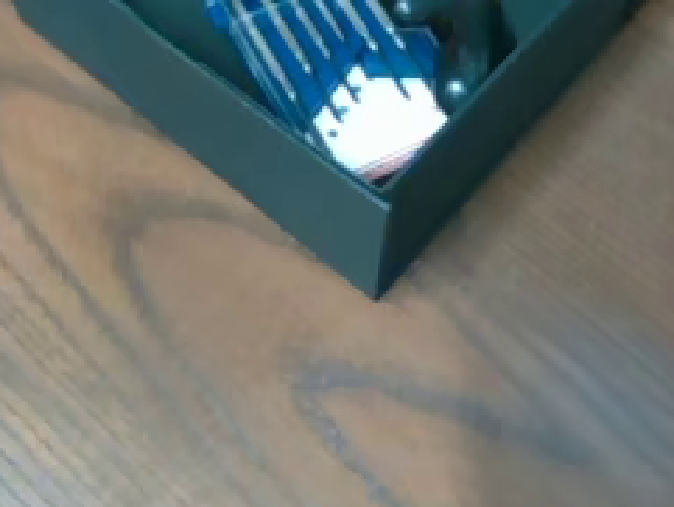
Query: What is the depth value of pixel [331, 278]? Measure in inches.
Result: About 13.9 inches.
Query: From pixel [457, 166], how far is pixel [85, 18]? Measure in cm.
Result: About 14.7 centimetres.
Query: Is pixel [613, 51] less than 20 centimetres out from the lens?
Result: No.
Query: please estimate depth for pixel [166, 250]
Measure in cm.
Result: About 35.5 centimetres.
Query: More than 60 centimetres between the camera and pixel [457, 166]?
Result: No.
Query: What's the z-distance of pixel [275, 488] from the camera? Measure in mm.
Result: About 317 millimetres.
